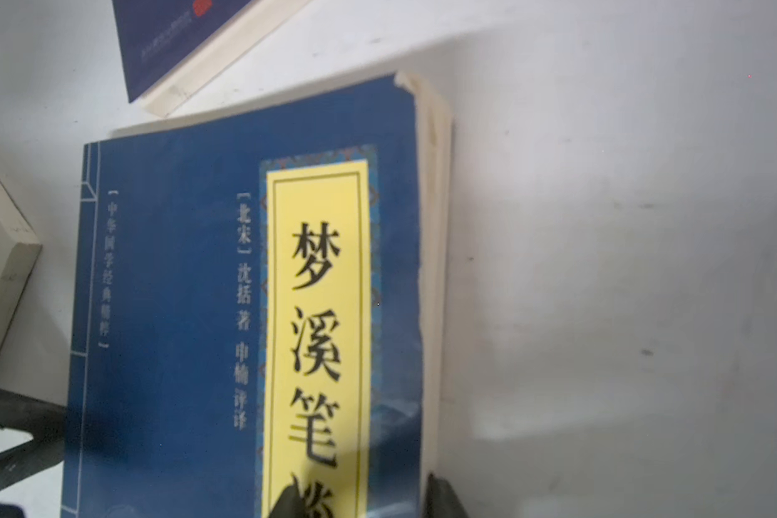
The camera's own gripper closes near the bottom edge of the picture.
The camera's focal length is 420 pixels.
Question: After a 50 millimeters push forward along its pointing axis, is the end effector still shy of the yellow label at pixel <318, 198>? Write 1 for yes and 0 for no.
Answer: 0

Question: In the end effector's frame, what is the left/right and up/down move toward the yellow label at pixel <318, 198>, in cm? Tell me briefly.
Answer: It's 0.8 centimeters to the left and 5.9 centimeters up.

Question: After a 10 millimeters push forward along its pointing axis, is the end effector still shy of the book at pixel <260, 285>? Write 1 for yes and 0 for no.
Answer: 1

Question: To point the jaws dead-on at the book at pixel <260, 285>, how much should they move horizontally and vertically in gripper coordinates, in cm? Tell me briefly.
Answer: Move 2.3 centimeters to the left and 3.9 centimeters up.

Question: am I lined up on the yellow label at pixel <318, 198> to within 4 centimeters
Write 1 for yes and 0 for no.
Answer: 0

